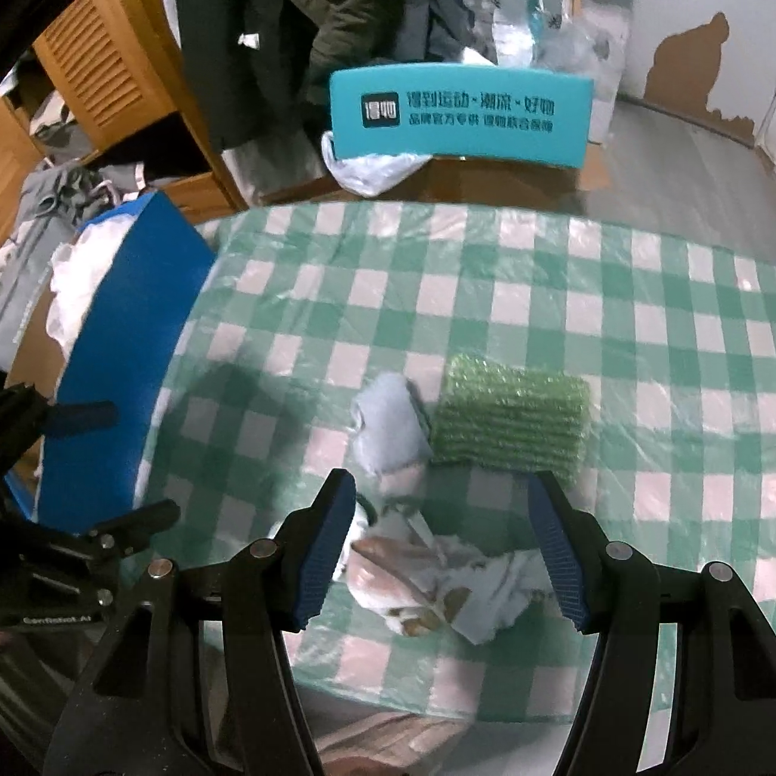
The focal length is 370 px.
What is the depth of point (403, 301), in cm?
28.9
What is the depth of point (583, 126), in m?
0.359
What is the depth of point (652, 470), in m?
0.229
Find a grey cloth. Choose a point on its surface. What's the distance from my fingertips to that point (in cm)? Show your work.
Where the fingertips would meet: at (444, 487), depth ≈ 12.9 cm
Grey cloth: at (388, 418), depth ≈ 21.4 cm
Forward = object depth - fingertip depth = 21.4 - 12.9 = 8.5 cm
Right of the fingertips ≈ -3.2 cm
Down from the fingertips ≈ -1.7 cm
Distance = sqrt(forward^2 + right^2 + down^2) = sqrt(8.5^2 + (-3.2)^2 + (-1.7)^2) = 9.2 cm
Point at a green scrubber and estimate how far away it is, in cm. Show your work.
Position in the image: (498, 416)
Opposite edges: (437, 406), (586, 431)
Apparent size = sqrt((586 - 437)^2 + (431 - 406)^2) = 151 px
Real size ≈ 10.4 cm
Depth = focal length * real size / apparent size = 370 * 10.4 / 151 = 25.5 cm
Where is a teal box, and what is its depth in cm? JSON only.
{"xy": [442, 108], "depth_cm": 36.8}
